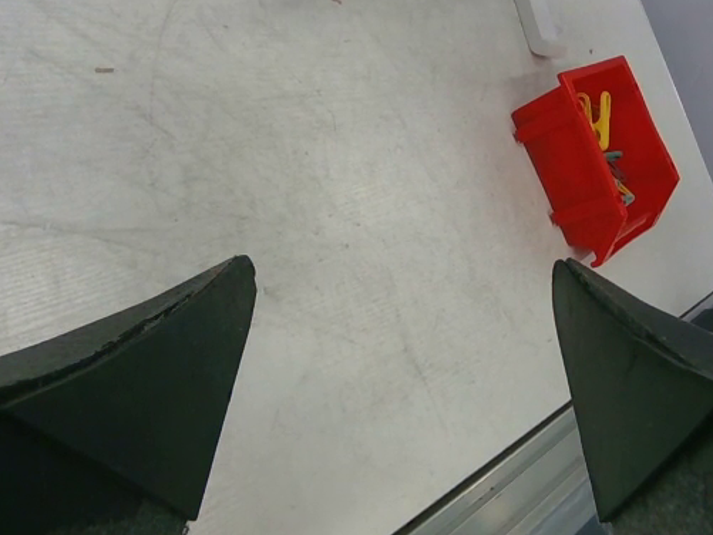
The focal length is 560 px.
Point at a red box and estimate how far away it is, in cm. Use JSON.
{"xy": [592, 218], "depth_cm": 51.9}
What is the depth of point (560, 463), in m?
0.47
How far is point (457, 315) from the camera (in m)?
0.45
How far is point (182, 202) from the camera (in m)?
0.35
